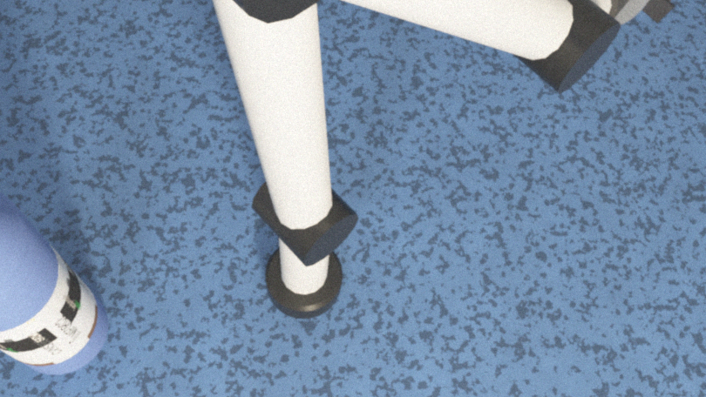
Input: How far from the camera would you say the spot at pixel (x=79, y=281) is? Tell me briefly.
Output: 60.1 cm.
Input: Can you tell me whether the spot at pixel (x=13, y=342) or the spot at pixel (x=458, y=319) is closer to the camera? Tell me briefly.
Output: The spot at pixel (x=13, y=342) is the nearer one.
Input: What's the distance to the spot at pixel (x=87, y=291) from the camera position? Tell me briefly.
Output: The spot at pixel (x=87, y=291) sits about 62.1 cm away.
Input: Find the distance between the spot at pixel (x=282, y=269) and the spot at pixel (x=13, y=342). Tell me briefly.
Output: Straight line: 23.4 cm.
